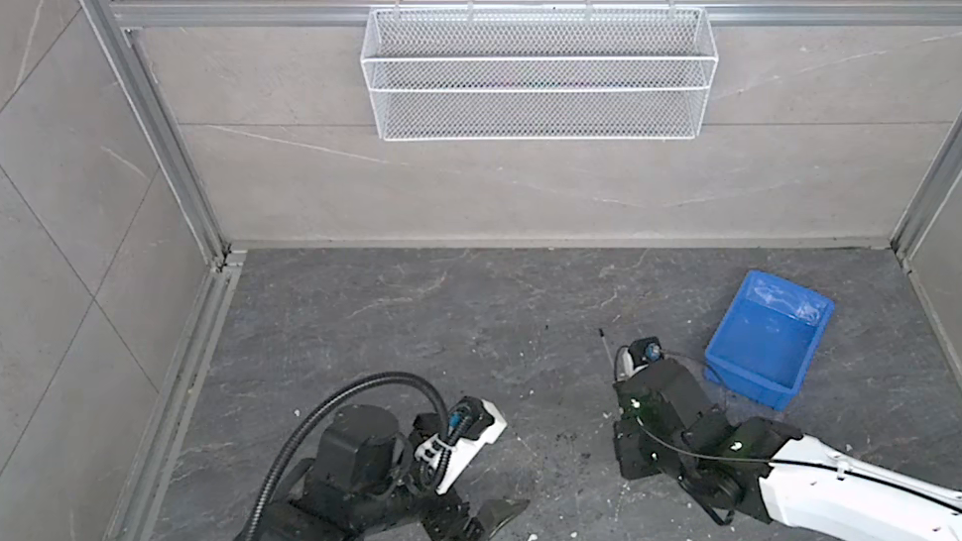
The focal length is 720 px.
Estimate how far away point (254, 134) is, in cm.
110.6
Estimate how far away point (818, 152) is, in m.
1.130
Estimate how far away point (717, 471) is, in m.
0.629
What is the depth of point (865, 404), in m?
1.035
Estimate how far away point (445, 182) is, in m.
1.190
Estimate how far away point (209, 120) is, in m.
1.084
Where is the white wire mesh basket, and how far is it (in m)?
(420, 85), 0.901 m
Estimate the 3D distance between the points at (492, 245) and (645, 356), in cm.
53.9
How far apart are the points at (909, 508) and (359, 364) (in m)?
0.774
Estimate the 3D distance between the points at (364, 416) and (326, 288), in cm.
59.4
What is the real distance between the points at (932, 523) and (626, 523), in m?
0.472
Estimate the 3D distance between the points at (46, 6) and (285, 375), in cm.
54.3
